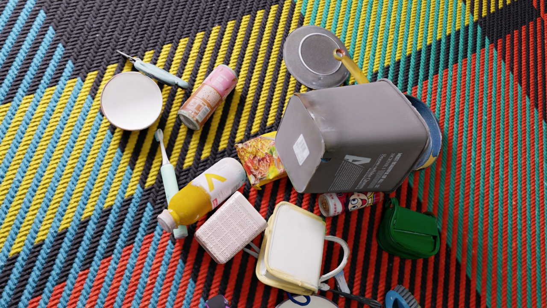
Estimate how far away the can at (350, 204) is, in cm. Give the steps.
Opposite edges: (318, 201), (382, 200)
Real span parallel to the image plane ~ 14.0 cm
Span in the image = sqrt((382 - 318)**2 + (201 - 200)**2) = 64 px
Focal length ~ 390 px
Depth = focal length * real span / span in the image = 390 * 14.0 / 64 = 85.3 cm
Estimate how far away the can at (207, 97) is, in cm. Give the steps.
Opposite edges: (232, 69), (185, 124)
Real span parallel to the image plane ~ 15.3 cm
Span in the image = sqrt((232 - 185)**2 + (124 - 69)**2) = 72 px
Depth = focal length * real span / span in the image = 390 * 15.3 / 72 = 82.9 cm
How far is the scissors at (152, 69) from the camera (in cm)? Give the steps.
Opposite edges: (116, 51), (188, 87)
Real span parallel to the image plane ~ 16.6 cm
Span in the image = sqrt((188 - 116)**2 + (87 - 51)**2) = 80 px
Depth = focal length * real span / span in the image = 390 * 16.6 / 80 = 80.9 cm
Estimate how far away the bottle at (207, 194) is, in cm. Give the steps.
Opposite edges: (160, 225), (241, 164)
Real span parallel to the image plane ~ 19.3 cm
Span in the image = sqrt((241 - 160)**2 + (225 - 164)**2) = 101 px
Depth = focal length * real span / span in the image = 390 * 19.3 / 101 = 74.5 cm
